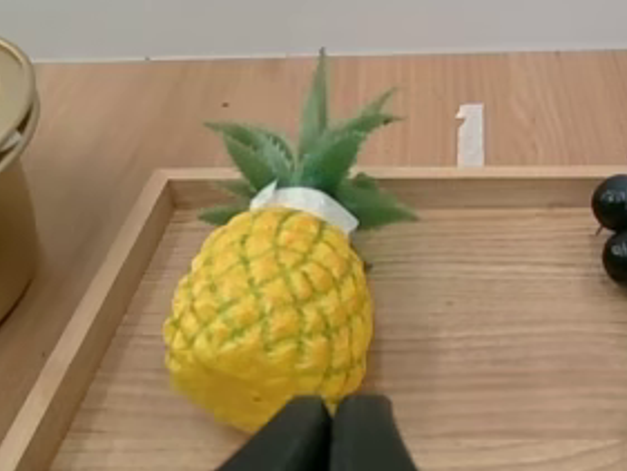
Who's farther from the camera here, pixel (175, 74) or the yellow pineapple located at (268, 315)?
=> Pixel (175, 74)
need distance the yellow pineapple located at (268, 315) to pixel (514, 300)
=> Approximately 10.8 cm
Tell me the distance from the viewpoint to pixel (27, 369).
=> Approximately 32.1 cm
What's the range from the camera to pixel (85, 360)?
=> Approximately 29.6 cm
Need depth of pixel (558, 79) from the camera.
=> Approximately 43.4 cm
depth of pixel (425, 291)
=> Approximately 31.2 cm
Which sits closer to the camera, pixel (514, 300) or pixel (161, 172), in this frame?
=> Pixel (514, 300)
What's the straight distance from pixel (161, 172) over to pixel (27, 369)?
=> Approximately 9.4 cm
